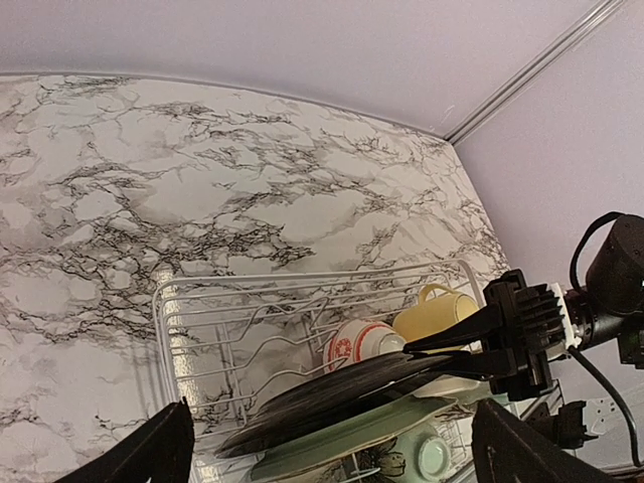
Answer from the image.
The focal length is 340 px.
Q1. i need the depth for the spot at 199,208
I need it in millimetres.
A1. 405 millimetres.

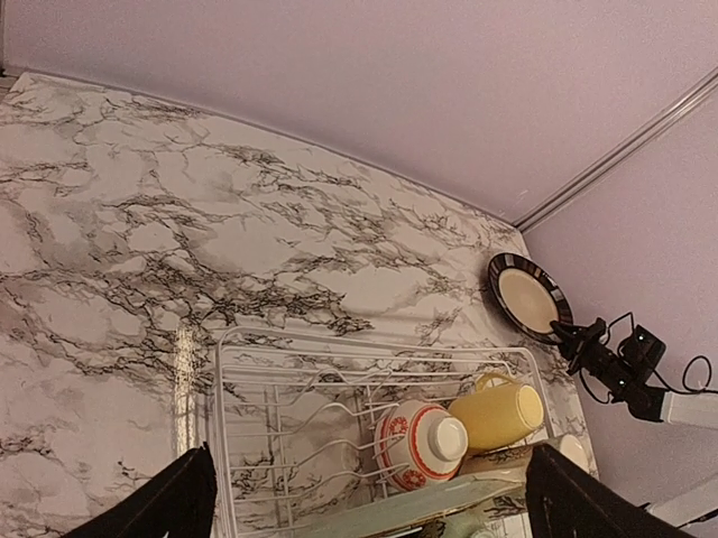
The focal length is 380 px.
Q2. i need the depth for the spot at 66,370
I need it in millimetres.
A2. 253 millimetres.

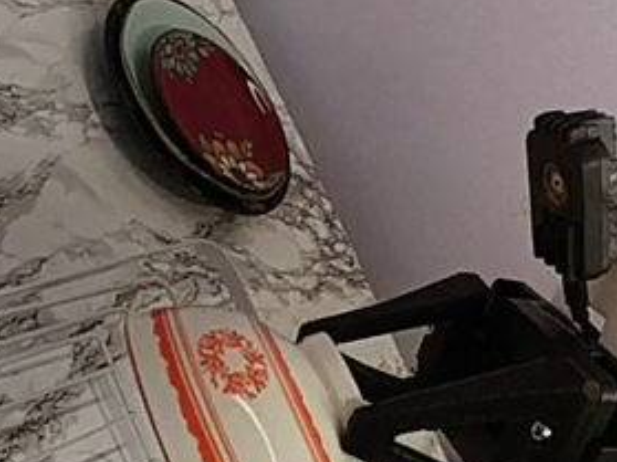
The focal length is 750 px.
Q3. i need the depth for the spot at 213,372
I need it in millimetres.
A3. 206 millimetres.

